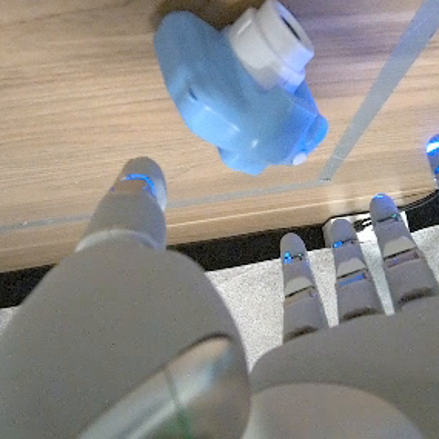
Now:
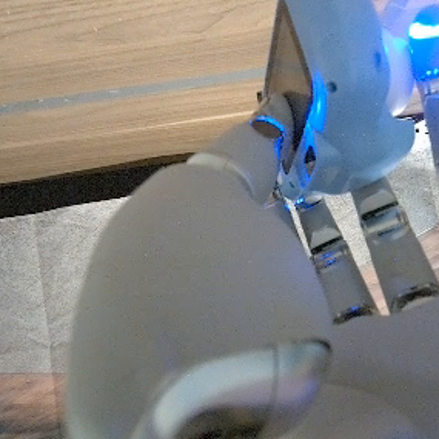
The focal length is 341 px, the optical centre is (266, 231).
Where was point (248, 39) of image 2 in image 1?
[212, 179]
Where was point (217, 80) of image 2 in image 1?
[189, 203]
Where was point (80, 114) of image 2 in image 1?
[62, 229]
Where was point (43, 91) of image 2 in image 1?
[28, 218]
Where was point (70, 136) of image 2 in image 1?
[51, 242]
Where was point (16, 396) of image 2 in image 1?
out of view
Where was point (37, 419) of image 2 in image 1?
out of view
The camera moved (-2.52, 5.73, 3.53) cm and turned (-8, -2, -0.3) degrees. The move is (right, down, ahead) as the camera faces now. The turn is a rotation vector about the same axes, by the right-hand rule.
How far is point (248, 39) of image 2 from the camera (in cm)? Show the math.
In image 1: (212, 179)
Lens distortion: small, but non-square pixels can throw off triangulation
Depth ≈ 29.1 cm
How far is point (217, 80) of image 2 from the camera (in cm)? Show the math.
In image 1: (189, 203)
Lens distortion: small, but non-square pixels can throw off triangulation
Depth ≈ 35.2 cm
